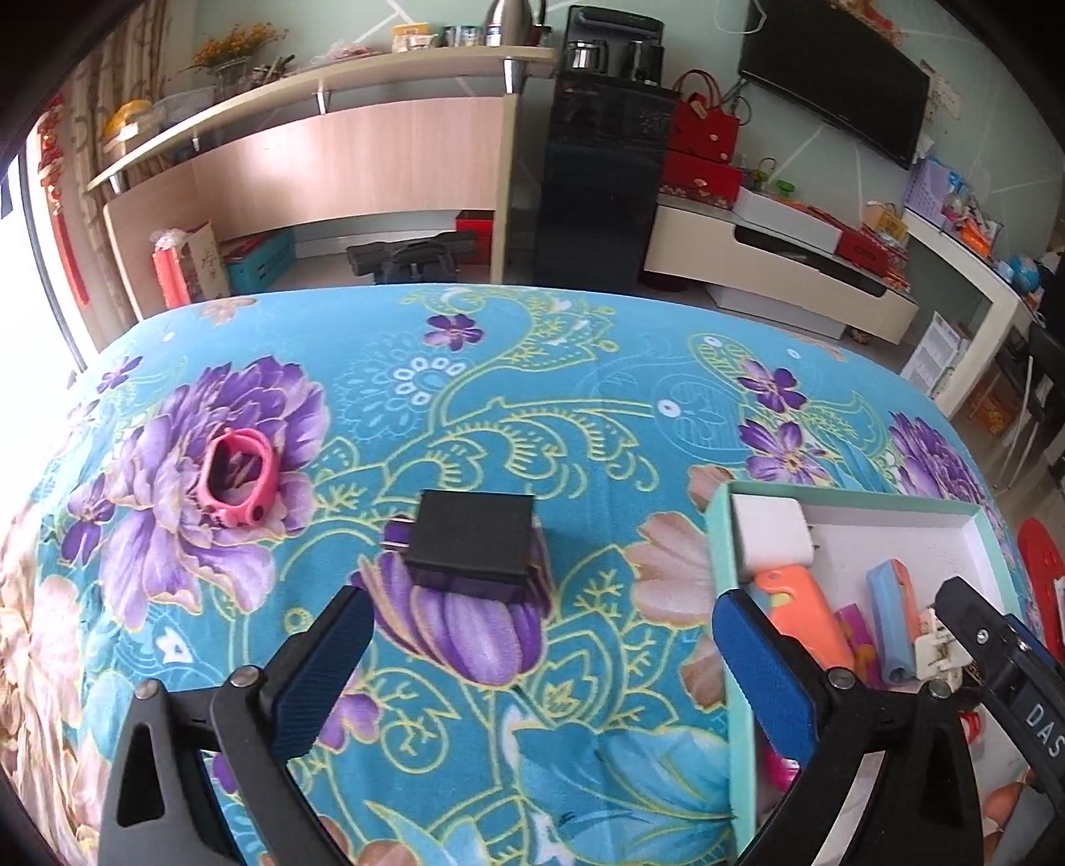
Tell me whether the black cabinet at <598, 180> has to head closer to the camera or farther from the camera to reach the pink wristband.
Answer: closer
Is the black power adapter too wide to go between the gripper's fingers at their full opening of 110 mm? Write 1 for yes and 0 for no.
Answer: 0
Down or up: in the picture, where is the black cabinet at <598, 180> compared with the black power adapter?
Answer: up
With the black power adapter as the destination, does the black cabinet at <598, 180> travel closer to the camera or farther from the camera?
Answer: closer
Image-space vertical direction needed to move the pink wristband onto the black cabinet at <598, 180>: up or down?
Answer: up
